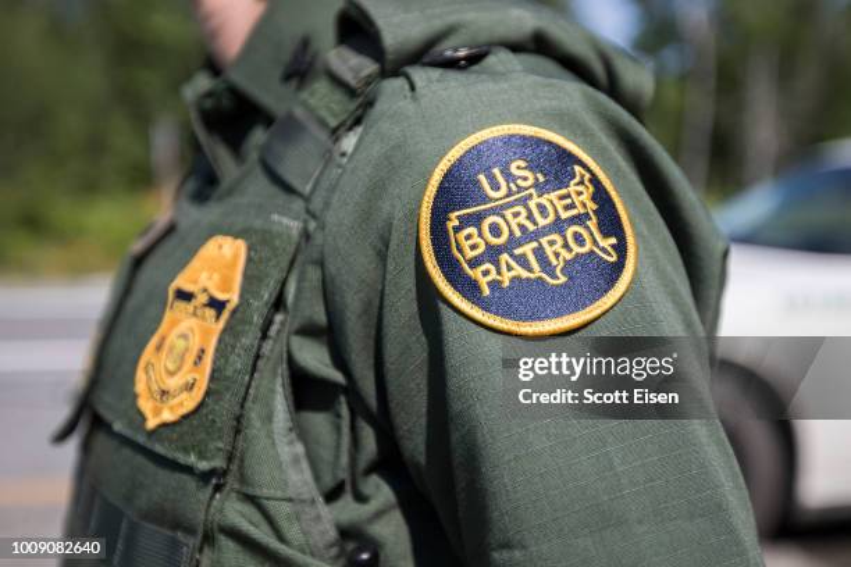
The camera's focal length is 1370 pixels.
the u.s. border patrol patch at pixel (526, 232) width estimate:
0.08 m
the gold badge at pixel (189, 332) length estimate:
0.09 m
